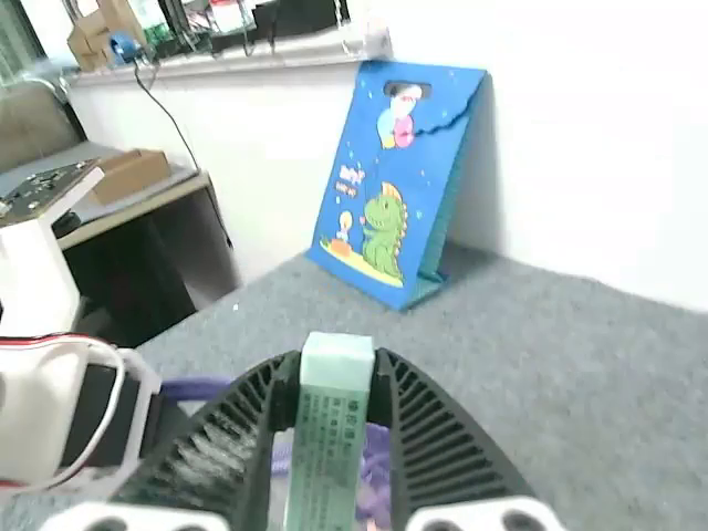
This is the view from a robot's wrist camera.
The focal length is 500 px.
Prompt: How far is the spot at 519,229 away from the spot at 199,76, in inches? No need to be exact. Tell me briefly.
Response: approx 27 inches

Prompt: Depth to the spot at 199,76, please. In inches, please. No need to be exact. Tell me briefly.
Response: Estimated at 37 inches.

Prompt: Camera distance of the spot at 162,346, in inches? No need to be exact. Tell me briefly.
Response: Its depth is about 24 inches.

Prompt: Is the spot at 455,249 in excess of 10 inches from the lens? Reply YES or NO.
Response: YES.

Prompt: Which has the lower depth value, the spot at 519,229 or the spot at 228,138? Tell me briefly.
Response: The spot at 519,229 is nearer.

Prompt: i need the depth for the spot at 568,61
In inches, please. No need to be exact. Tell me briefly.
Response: It's 17 inches away.

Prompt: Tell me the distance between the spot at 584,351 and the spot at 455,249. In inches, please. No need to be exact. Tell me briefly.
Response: Around 9 inches.

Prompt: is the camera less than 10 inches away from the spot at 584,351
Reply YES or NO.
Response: NO.

